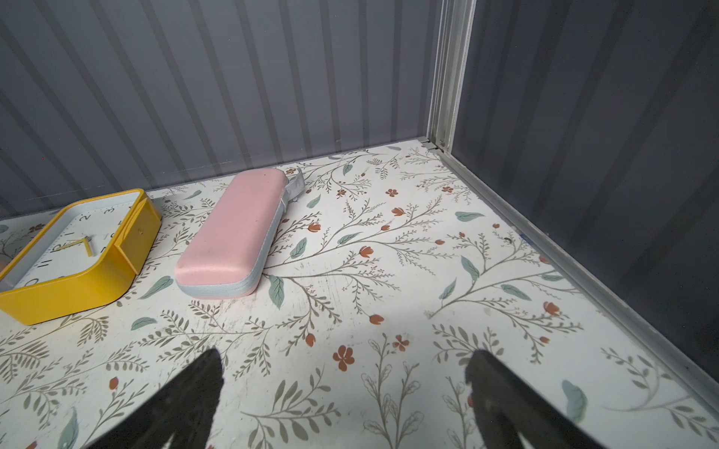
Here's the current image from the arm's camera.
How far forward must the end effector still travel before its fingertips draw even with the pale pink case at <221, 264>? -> 121 millimetres
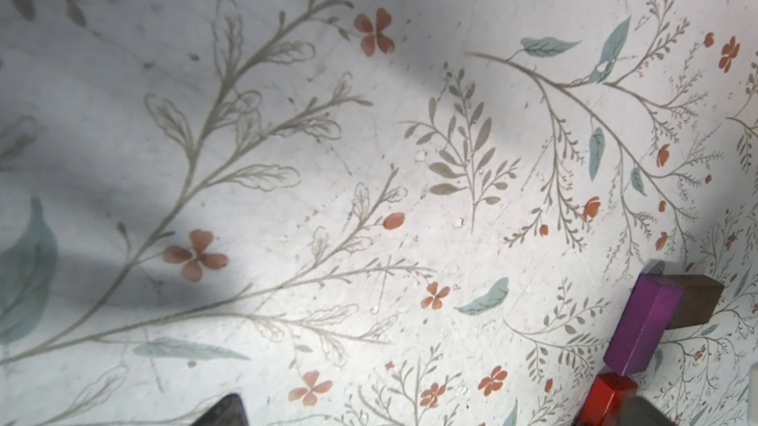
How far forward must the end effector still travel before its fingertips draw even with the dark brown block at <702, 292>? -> 130 millimetres
